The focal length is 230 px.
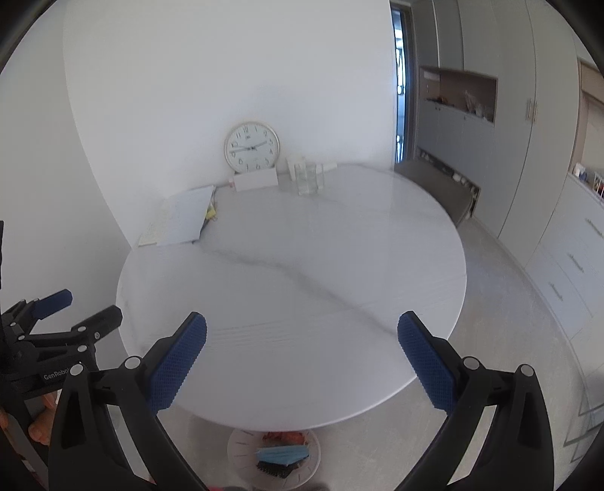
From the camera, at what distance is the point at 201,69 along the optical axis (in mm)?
700

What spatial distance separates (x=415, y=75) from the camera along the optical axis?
75.99 inches

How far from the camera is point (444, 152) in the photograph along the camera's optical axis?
2058mm

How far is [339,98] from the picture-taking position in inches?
35.31

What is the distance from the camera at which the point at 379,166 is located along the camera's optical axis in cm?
116.0

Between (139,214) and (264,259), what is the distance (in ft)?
3.062

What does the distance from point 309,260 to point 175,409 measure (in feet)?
3.790

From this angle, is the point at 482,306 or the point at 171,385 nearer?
the point at 171,385

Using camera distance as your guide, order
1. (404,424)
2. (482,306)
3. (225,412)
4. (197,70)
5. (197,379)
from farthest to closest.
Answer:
1. (482,306)
2. (404,424)
3. (197,70)
4. (197,379)
5. (225,412)

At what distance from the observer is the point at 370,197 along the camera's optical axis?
84.9 cm

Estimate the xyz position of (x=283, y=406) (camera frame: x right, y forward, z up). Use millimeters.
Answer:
(-33, 359, -293)

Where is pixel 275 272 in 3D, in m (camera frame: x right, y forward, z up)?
(-0.069, 0.617, -0.064)

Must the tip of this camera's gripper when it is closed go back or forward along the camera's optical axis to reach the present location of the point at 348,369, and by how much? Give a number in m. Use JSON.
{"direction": "forward", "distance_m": 0.273}

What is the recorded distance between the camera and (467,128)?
5.127 ft

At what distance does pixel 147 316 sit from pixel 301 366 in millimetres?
453

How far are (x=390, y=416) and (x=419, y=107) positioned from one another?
3021 millimetres

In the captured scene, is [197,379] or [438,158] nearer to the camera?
[197,379]

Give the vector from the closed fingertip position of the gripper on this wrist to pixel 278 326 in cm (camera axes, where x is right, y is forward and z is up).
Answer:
(-5.3, 36.6, -13.6)

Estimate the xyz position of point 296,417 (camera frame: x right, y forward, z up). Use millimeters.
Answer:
(-9, 340, -306)

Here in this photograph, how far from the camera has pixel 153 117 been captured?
0.777m

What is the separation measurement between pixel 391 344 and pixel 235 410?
0.340m

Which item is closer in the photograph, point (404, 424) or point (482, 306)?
point (404, 424)

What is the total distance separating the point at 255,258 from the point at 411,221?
520mm

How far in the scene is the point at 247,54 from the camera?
701mm

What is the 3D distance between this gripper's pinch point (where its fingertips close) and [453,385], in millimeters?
89

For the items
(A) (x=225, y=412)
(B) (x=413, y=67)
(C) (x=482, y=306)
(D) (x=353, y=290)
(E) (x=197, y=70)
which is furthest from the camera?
(B) (x=413, y=67)

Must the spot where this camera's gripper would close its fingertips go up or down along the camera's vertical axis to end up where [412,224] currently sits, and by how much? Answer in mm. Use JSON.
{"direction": "up", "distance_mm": 117}
